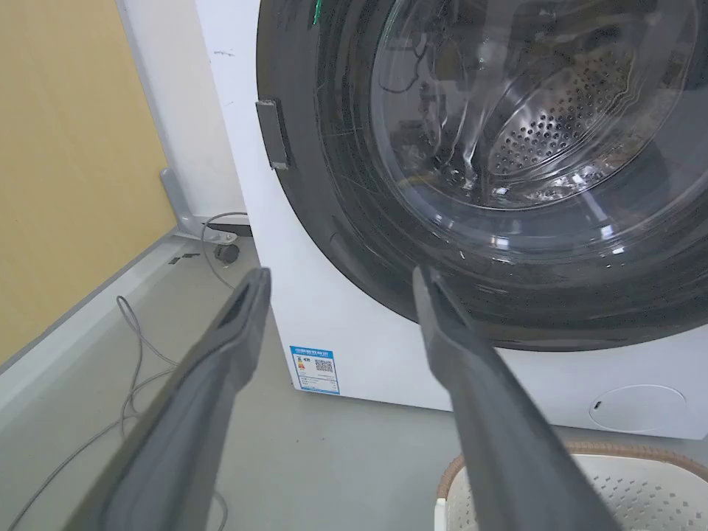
- What's the distance to the door at (353, 220) from the camera position? (Unit: cm)
- 36.9 centimetres
- Which has the larger depth value, pixel (58, 32) or pixel (691, 503)?
- Pixel (58, 32)
- Which is closer to the camera if you compare pixel (1, 391) and pixel (436, 246)?
- Pixel (436, 246)
- Tell me whether pixel (344, 374) is closer to the camera than pixel (255, 188). True or false?
- False
